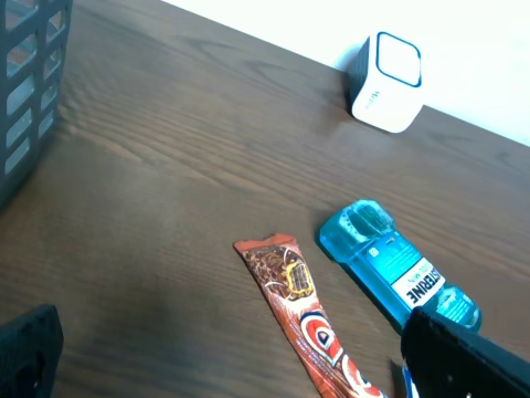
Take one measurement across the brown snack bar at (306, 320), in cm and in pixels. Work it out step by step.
Real span ≈ 3.2 cm
Edges: (285, 333), (323, 311)
Span in the image = √((323 − 285)² + (333 − 311)²) = 44 px
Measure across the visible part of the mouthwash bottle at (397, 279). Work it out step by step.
Real span ≈ 5.3 cm
Edges: (376, 300), (422, 256)
Span in the image = √((422 − 376)² + (300 − 256)²) = 64 px
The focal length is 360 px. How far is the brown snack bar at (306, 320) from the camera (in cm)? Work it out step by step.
Distance from the camera = focal length × real span / span in the image = 360 × 3.2 / 44 = 26.2 cm
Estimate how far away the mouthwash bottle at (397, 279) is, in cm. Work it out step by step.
Distance from the camera = focal length × real span / span in the image = 360 × 5.3 / 64 = 29.8 cm
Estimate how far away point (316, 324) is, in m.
0.25
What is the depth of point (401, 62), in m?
0.48
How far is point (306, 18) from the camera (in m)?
0.54
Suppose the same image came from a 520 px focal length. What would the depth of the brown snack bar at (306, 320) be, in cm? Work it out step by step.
Distance from the camera = focal length × real span / span in the image = 520 × 3.2 / 44 = 37.8 cm
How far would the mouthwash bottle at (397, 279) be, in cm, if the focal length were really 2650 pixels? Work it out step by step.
Distance from the camera = focal length × real span / span in the image = 2650 × 5.3 / 64 = 219.5 cm
